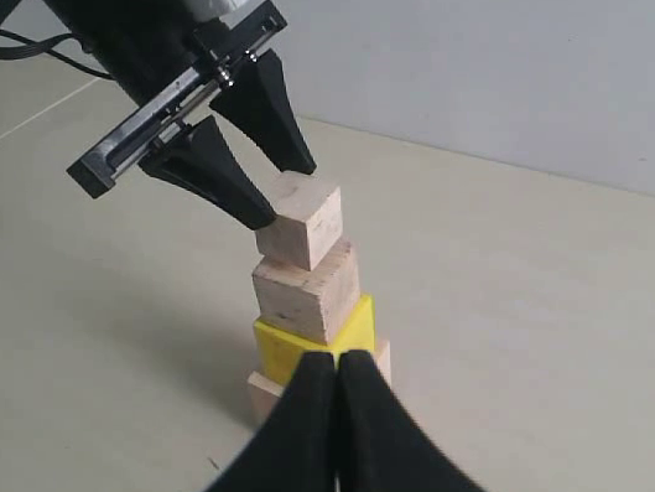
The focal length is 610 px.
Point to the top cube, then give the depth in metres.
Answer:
[302,222], 0.343 metres

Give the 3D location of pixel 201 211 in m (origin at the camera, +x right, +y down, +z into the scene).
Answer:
(-0.149, -0.041, 0.721)

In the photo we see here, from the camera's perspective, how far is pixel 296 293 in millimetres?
373

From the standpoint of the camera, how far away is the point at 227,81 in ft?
1.059

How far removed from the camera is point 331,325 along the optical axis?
0.387m

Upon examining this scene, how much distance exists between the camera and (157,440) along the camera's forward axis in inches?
20.19

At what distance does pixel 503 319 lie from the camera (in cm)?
57.6

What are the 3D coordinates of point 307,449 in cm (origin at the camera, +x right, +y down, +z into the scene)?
(-0.3, 2.7, 8.3)

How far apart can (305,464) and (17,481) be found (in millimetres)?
510

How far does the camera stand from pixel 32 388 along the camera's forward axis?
560mm

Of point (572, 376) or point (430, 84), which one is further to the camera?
point (430, 84)

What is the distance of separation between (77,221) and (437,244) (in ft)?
1.381

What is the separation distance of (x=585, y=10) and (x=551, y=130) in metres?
0.140

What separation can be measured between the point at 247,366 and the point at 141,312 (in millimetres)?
132

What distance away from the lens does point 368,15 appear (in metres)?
0.691

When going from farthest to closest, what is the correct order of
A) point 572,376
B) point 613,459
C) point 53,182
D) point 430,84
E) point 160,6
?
point 53,182 → point 430,84 → point 572,376 → point 613,459 → point 160,6

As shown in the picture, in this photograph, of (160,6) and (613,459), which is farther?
(613,459)

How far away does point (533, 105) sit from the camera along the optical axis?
0.669 meters
